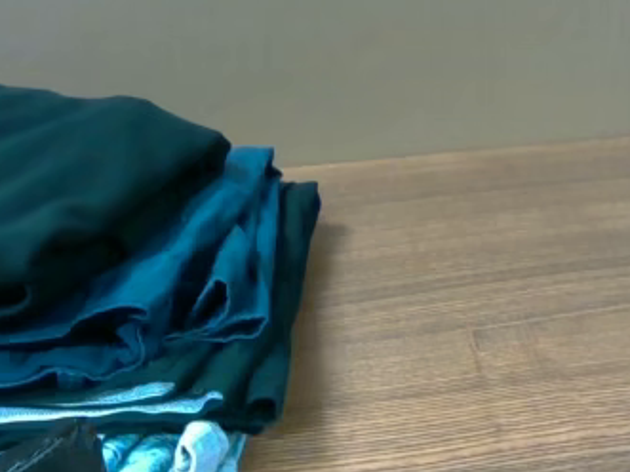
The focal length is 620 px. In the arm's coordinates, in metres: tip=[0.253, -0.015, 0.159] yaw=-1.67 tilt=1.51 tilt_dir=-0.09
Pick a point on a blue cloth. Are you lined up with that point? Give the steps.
Blue cloth: pixel (187, 292)
Going straight down, the gripper lands: below the picture
Error right in the picture: about -0.113 m
Error up in the picture: about 0.184 m
Picture right, in the arm's axes = (cos(yaw), sin(yaw)) = (cos(-1.67), sin(-1.67)) = (-0.099, -0.995)
Picture up, in the arm's axes = (-sin(yaw), cos(yaw)) = (0.995, -0.099)
Move = error right * picture right + error up * picture up = -0.113 * (-0.099, -0.995) + 0.184 * (0.995, -0.099) = (0.194, 0.094) m
Goal = tip + move = (0.253, -0.015) + (0.194, 0.094) = (0.447, 0.079) m
Distance to move = sqrt(0.194^2 + 0.094^2) = 0.216 m
Lined up (within 0.02 m)? 0.216 >= 0.02, so no
